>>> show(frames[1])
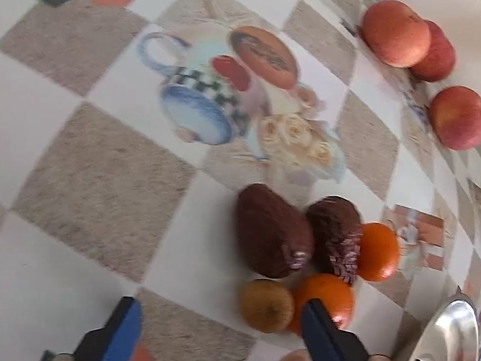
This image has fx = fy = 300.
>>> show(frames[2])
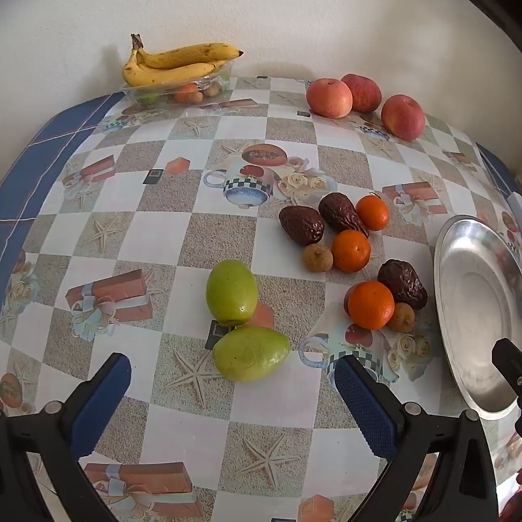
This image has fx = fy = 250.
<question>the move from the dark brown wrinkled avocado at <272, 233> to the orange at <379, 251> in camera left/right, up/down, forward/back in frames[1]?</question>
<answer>right 6.6 cm, down 1.2 cm, forward 2.7 cm</answer>
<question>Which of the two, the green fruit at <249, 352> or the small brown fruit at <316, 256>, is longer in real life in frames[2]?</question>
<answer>the green fruit</answer>
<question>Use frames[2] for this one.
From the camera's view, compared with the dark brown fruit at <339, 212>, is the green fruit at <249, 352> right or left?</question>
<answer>left</answer>
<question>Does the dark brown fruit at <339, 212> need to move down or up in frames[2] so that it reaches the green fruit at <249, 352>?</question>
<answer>down</answer>
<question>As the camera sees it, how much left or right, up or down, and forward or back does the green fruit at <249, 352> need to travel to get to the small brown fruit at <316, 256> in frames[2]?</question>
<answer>right 5.5 cm, up 6.4 cm, forward 3.1 cm</answer>
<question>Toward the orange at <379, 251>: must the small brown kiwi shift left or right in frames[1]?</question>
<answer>right</answer>
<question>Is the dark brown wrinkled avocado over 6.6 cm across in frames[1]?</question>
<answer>no</answer>
